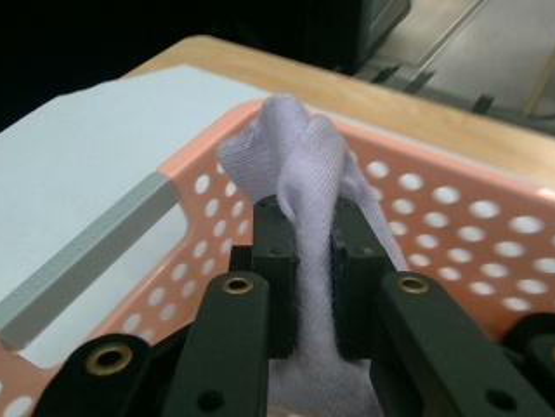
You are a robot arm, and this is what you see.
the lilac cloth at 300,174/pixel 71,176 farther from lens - Pixel 71,176
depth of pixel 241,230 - 21 cm
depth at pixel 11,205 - 27 cm
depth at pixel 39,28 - 92 cm
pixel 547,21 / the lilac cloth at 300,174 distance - 221 cm
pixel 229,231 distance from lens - 20 cm
